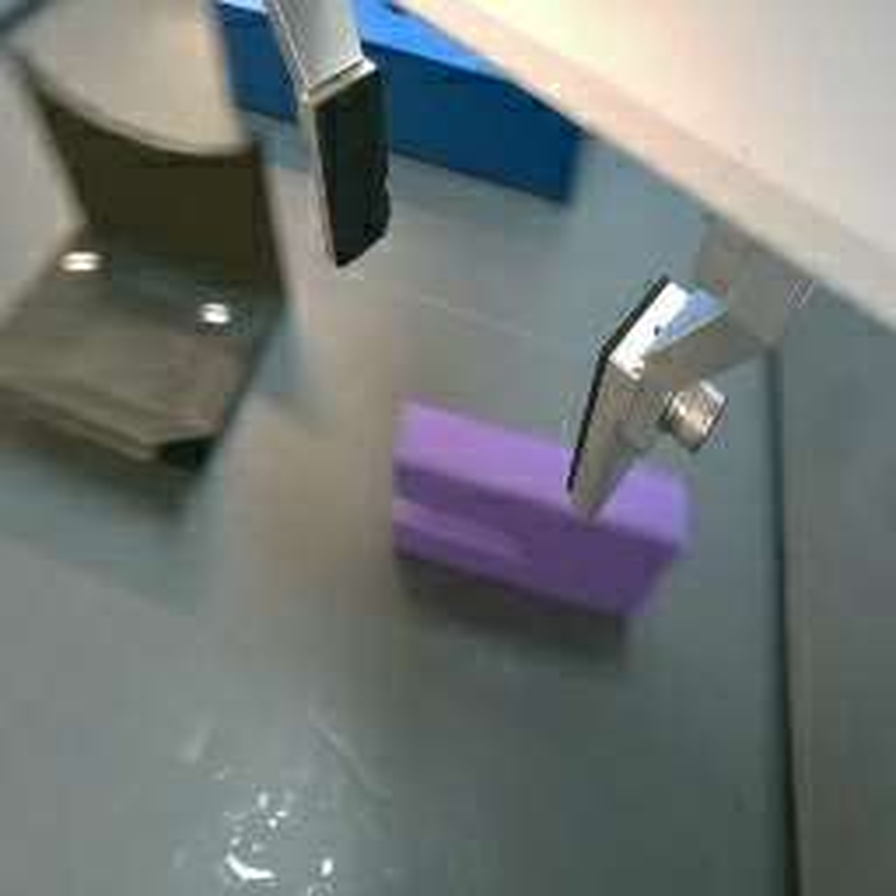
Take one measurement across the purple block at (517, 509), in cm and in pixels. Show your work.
True size ≈ 9.7 cm
Opposite edges: (396, 475), (676, 555)
Size in pixels = √((676 - 396)² + (555 - 475)²) = 291 px
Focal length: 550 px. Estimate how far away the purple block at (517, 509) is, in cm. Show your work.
Distance from the camera = focal length · true size / size in pixels = 550 · 9.7 / 291 = 18.3 cm
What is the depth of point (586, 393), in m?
0.272
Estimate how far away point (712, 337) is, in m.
0.094
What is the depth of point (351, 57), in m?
0.146
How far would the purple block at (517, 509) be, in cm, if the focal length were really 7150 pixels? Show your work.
Distance from the camera = focal length · true size / size in pixels = 7150 · 9.7 / 291 = 238.3 cm
